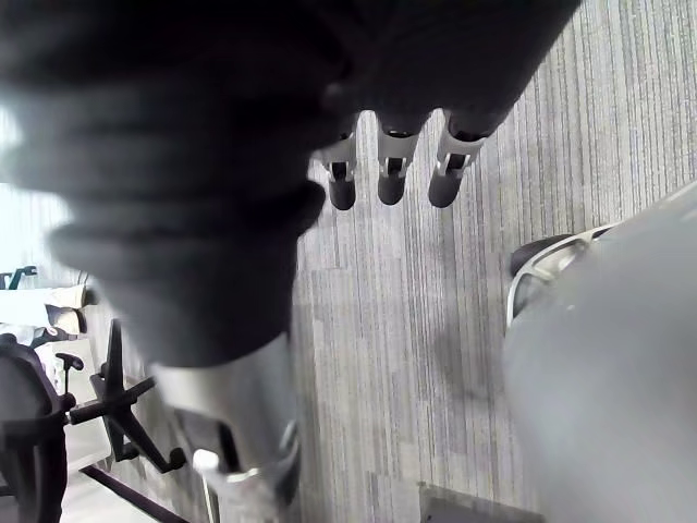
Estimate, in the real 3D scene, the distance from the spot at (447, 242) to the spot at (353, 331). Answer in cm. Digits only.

27.8

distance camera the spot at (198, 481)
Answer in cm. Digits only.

104.2

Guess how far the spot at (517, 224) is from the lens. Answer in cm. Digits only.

56.6

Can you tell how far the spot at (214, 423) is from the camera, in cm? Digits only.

7.1

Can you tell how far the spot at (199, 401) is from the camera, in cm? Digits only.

6.9

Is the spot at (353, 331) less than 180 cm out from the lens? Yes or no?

yes

